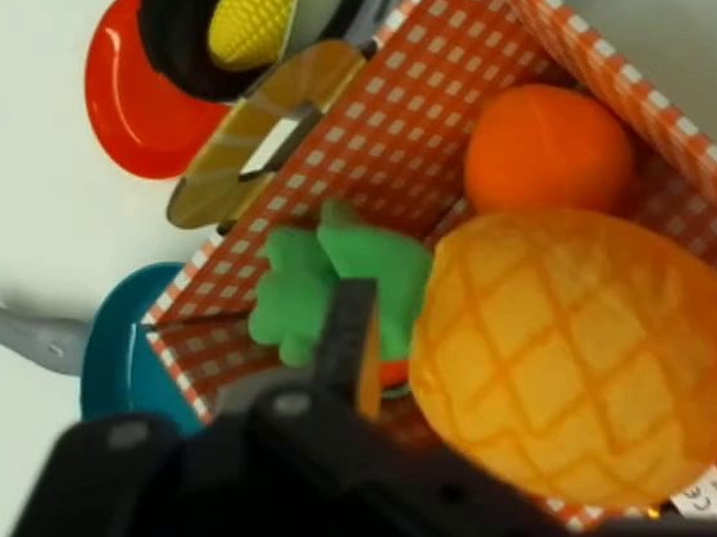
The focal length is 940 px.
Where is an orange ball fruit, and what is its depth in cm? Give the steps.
Location: (549, 149)
Opposite edges: (466, 148), (635, 148)
Size in the image = 635 - 466 = 169 px
Physical size: about 5.7 cm
Depth = focal length * physical size / size in the image = 940 * 5.7 / 169 = 31.7 cm
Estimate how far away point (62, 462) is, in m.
0.104
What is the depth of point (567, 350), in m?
0.251
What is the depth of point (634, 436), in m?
0.249
